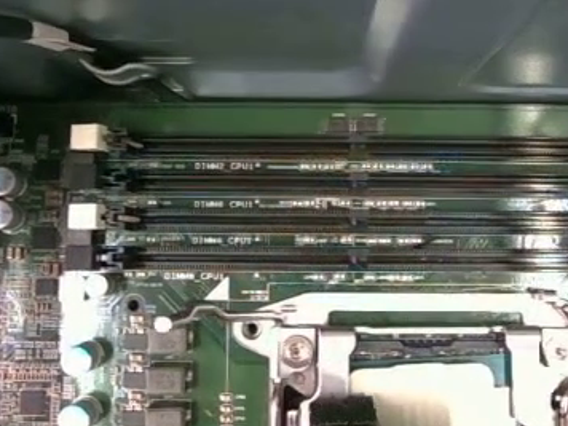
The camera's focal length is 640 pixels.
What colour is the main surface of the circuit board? The main surface of the circuit board is green.
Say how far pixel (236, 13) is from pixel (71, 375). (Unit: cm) about 10.3 centimetres
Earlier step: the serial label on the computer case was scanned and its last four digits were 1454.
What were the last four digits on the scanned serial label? 1454
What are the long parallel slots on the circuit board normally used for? They are used to hold computer memory modules.
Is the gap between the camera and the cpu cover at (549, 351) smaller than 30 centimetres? yes
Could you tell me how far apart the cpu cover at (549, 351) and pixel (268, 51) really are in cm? about 10.6 centimetres
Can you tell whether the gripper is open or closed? No, the gripper's state can't be made out clearly in this photo.
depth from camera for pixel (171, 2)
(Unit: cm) about 12.0 centimetres
